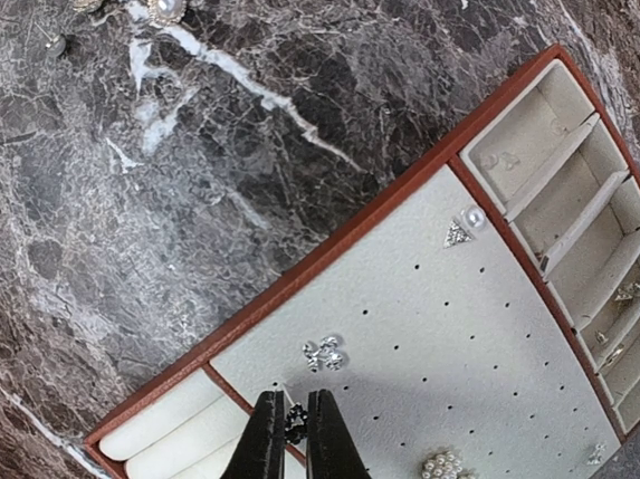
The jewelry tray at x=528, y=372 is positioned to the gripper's right.
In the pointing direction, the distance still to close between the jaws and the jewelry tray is 0.006 meters.
